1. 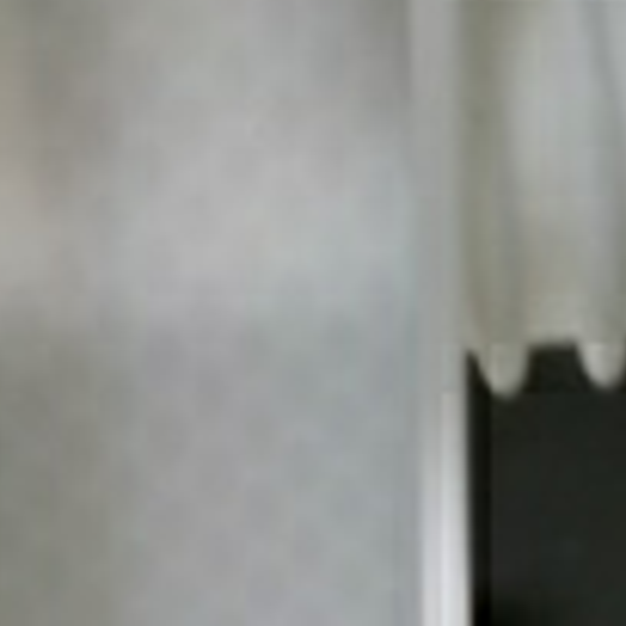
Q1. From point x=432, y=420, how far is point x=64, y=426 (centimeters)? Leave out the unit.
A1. 6.7

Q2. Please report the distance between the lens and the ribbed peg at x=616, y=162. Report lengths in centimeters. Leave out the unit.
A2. 8.3

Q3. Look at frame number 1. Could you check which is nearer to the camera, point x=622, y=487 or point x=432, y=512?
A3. point x=432, y=512

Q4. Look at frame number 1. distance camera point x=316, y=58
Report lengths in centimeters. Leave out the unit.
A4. 12.1

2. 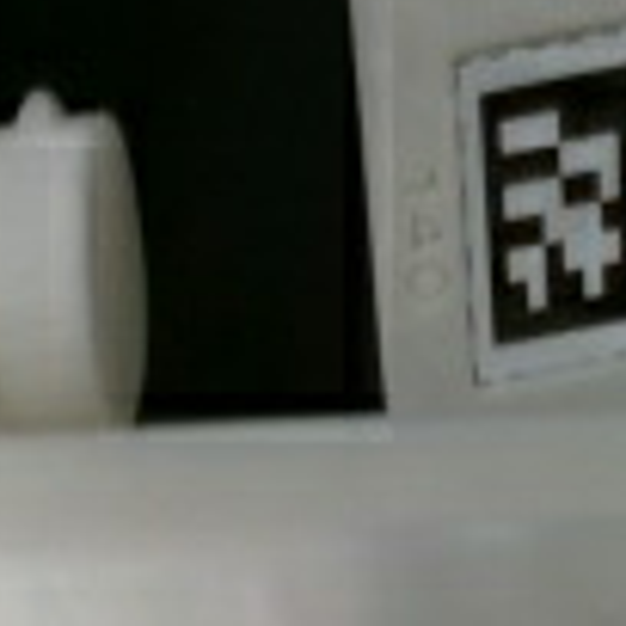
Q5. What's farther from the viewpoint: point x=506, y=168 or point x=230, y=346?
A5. point x=230, y=346

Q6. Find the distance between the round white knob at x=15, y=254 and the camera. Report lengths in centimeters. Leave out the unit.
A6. 10.5

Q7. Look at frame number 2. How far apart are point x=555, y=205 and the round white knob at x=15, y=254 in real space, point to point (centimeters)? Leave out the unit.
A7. 6.5

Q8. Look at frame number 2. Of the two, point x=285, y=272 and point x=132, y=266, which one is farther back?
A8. point x=285, y=272

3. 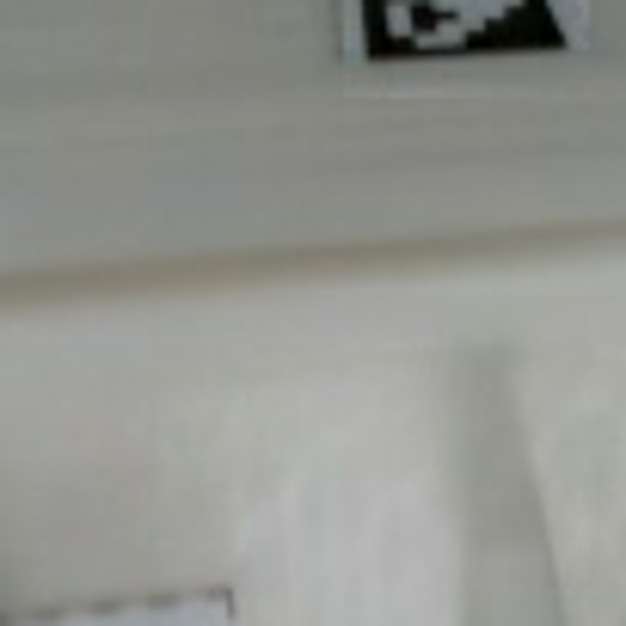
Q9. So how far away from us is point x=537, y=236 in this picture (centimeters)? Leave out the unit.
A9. 8.0

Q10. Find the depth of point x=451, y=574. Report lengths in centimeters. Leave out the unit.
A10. 8.6

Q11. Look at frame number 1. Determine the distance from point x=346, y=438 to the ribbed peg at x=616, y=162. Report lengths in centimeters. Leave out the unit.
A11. 5.6

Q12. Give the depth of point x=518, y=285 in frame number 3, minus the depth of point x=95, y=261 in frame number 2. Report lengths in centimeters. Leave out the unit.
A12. -2.7

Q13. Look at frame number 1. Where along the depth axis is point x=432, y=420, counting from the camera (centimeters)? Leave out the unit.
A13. 8.2

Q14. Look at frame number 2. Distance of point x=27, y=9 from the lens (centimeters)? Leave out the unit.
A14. 13.8

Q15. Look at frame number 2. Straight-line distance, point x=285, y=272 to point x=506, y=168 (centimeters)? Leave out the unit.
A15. 3.5

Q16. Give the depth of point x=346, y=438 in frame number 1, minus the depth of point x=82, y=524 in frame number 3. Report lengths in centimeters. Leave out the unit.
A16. 4.7

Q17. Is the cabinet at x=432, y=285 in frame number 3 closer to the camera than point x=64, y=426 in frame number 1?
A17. yep

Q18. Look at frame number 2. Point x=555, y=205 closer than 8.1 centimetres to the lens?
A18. nope

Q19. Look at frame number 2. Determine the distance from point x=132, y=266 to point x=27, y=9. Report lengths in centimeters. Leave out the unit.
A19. 3.4

